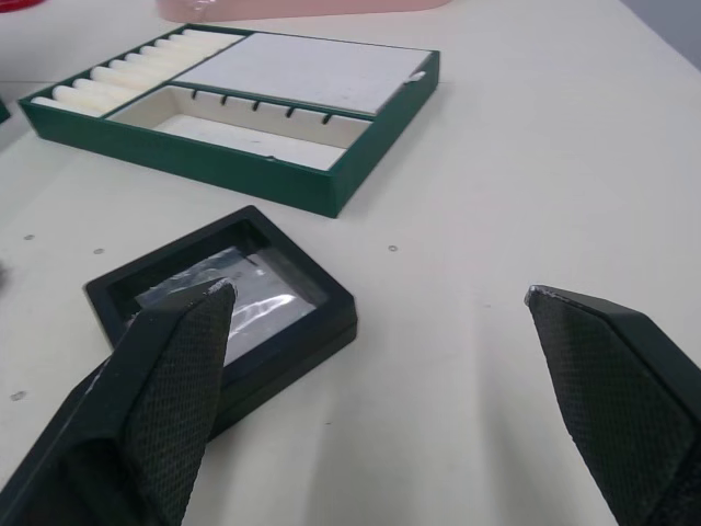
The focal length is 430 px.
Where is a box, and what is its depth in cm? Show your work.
Pixel: (286, 119)
Opposite edges: (34, 94), (397, 135)
Size in the image = √((397 - 34)² + (135 - 94)²) = 365 px
Actual size ≈ 22.1 cm
Depth = focal length · actual size / size in the image = 430 · 22.1 / 365 = 26.0 cm
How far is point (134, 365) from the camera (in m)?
0.063
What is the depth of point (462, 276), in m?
0.168
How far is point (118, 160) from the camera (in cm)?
24.4
